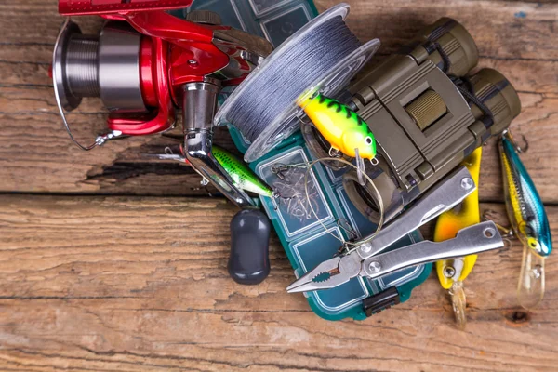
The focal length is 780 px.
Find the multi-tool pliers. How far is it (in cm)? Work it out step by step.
Pixel: (411, 253)
Endpoints: (288, 290), (491, 221)
Span in pixels = sqrt((491 - 288)^2 + (290 - 221)^2) = 214 px
Real span ≈ 13.5 cm
Depth = focal length * real span / span in pixels = 780 * 13.5 / 214 = 49.2 cm
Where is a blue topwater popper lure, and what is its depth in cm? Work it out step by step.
Pixel: (525, 222)
Endpoints: (507, 131), (538, 302)
Span in pixels = sqrt((538 - 507)^2 + (302 - 131)^2) = 174 px
Real span ≈ 11.5 cm
Depth = focal length * real span / span in pixels = 780 * 11.5 / 174 = 51.6 cm
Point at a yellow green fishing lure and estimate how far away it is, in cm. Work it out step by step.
Pixel: (340, 126)
Endpoints: (307, 99), (375, 155)
Span in pixels = sqrt((375 - 307)^2 + (155 - 99)^2) = 88 px
Real span ≈ 5.0 cm
Depth = focal length * real span / span in pixels = 780 * 5.0 / 88 = 44.3 cm
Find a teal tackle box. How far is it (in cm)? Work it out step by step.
Pixel: (320, 239)
Endpoints: (231, 126), (383, 308)
Span in pixels = sqrt((383 - 231)^2 + (308 - 126)^2) = 237 px
Real span ≈ 15.4 cm
Depth = focal length * real span / span in pixels = 780 * 15.4 / 237 = 50.7 cm
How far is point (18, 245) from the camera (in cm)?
51.8
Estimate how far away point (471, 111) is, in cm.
47.4
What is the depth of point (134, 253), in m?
0.52
